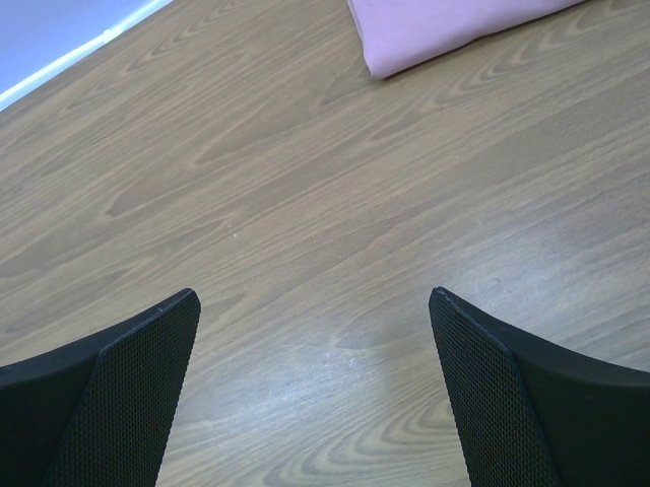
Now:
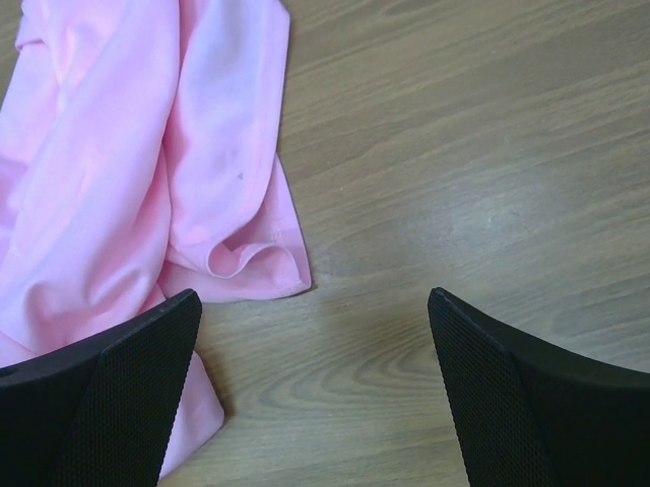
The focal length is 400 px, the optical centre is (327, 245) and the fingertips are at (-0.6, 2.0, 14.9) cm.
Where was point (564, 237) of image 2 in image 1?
[540, 294]
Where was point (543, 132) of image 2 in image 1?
[507, 212]
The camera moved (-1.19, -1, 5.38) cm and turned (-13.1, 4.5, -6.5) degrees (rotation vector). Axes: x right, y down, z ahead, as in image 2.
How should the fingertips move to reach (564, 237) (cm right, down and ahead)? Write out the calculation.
In image 1: (540, 294)
Lens distortion: small
With the camera's turn undone = (540, 294) rotated by (13.1, -4.5, 6.5) degrees = (498, 223)
Shift in x = 498 - 564 = -66 px
Pixels from centre = 498 - 327 = 171 px
Depth = (focal length * move right - pixels from centre * move ahead) / shift = (400 * (-1.19) - 171 * 5.38) / (-66) = (-476 - 919.98) / (-66) = -1395.98 / (-66) = 21.2 cm
Right of the camera = (x - centre x) * depth / focal length = (564 - 327) * 21.2 / 400 = 12.6 cm
Down from the camera = (y - centre y) * depth / focal length = (237 - 245) * 21.2 / 400 = -0.4 cm
Offset = (right, down, depth) - fingertips = (12.6, -0.4, 21.2) - (-0.6, 2.0, 14.9) = (13.2, -2.4, 6.3) cm
Between the fingers? no
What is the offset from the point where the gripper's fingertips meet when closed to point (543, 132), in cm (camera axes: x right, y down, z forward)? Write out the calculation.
In image 1: (507, 212)
Lens distortion: small
With the camera's turn undone = (507, 212) rotated by (13.1, -4.5, 6.5) degrees = (484, 139)
Shift in x = 484 - 543 = -59 px
Pixels from centre = 484 - 327 = 157 px
Depth = (focal length * move right - pixels from centre * move ahead) / shift = (400 * (-1.19) - 157 * 5.38) / (-59) = (-476 - 844.66) / (-59) = -1320.66 / (-59) = 22.4 cm
Right of the camera = (x - centre x) * depth / focal length = (543 - 327) * 22.4 / 400 = 12.1 cm
Down from the camera = (y - centre y) * depth / focal length = (132 - 245) * 22.4 / 400 = -6.3 cm
Offset = (right, down, depth) - fingertips = (12.1, -6.3, 22.4) - (-0.6, 2.0, 14.9) = (12.7, -8.3, 7.5) cm
Between the fingers? no
